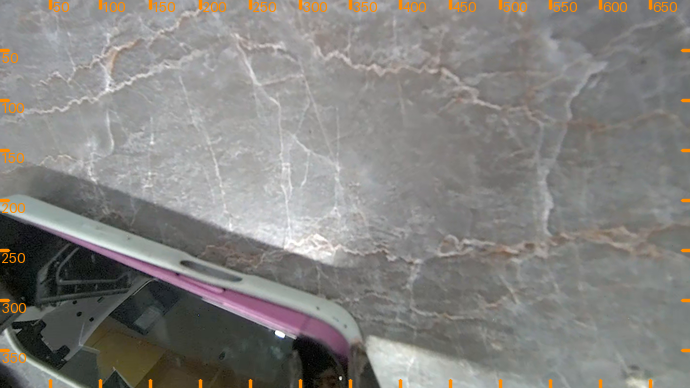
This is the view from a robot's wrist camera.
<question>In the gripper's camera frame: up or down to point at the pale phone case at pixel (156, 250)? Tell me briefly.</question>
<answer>Up, in the image.</answer>
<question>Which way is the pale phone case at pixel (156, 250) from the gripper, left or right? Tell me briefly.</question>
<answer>I'm going with left.</answer>
